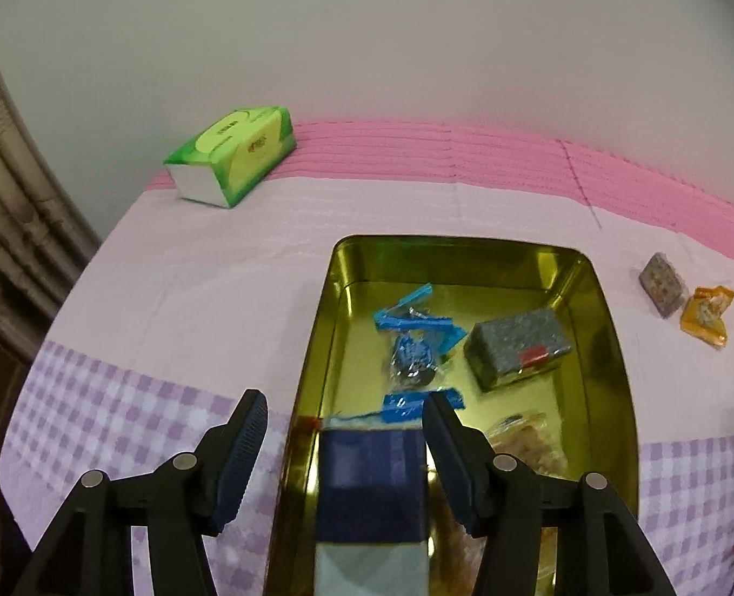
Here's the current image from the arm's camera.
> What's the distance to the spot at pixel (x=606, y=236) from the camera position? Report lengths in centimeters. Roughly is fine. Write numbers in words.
Twenty-six centimetres.
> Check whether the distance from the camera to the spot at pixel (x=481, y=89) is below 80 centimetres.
Yep.
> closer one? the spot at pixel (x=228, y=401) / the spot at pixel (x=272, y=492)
The spot at pixel (x=272, y=492).
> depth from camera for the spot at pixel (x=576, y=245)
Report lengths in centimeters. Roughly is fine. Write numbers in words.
Twenty-six centimetres.
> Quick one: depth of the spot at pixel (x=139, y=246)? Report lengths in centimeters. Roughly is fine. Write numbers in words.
Thirty centimetres.
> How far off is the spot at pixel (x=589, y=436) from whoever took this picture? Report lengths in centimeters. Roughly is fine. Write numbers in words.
Sixteen centimetres.
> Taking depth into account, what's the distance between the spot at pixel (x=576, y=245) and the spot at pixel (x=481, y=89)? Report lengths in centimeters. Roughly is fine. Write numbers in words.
Twenty-four centimetres.
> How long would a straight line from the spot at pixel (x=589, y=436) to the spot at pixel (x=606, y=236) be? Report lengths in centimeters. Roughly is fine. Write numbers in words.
Twenty centimetres.
